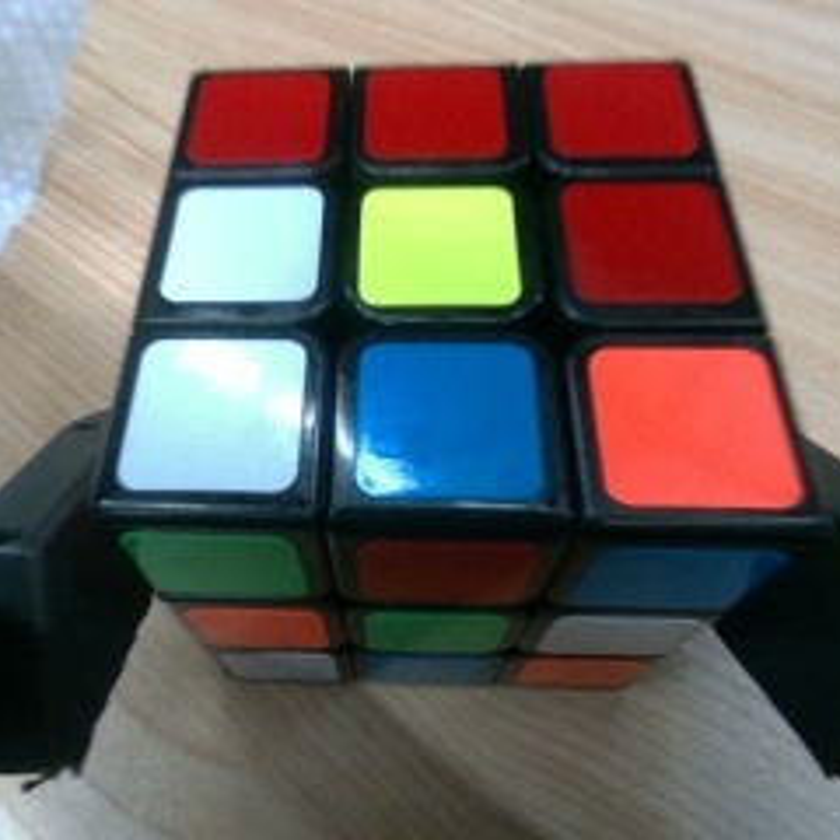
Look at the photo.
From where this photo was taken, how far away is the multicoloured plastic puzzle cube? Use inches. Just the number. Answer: 2.2
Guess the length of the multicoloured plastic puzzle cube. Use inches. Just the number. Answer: 2.8
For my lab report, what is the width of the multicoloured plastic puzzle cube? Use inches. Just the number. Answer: 2.0
